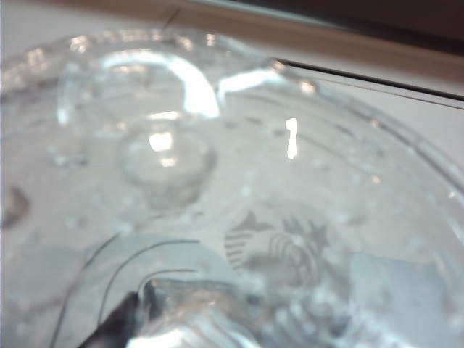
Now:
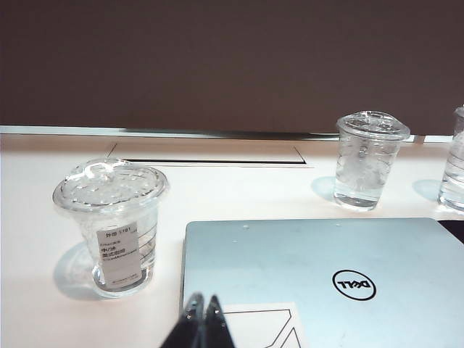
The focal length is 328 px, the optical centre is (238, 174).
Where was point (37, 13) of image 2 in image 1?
out of view
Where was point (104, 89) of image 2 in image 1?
out of view
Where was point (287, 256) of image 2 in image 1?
out of view
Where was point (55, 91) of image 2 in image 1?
out of view
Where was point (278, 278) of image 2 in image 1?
out of view
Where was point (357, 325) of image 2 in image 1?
out of view
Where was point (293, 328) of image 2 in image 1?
out of view
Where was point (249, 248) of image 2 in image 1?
out of view
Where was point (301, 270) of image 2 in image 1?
out of view
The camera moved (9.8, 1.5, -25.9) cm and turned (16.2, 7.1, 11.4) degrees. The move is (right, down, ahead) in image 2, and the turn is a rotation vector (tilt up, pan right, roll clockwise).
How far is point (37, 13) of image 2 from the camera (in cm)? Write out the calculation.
Same point in image 1: out of view, so can't triangulate
Depth by eye ≈ 59.4 cm
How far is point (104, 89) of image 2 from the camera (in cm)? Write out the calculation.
Same point in image 1: out of view, so can't triangulate
Depth by eye ≈ 67.3 cm
